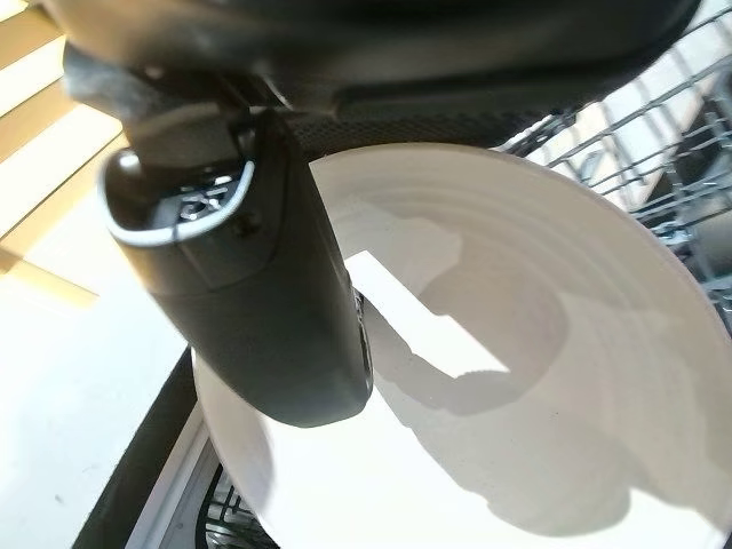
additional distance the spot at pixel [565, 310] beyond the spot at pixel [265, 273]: 7.5 cm.
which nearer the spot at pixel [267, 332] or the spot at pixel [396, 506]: The spot at pixel [267, 332].
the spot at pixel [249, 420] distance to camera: 14.9 cm.
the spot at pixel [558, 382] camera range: 14.0 cm.
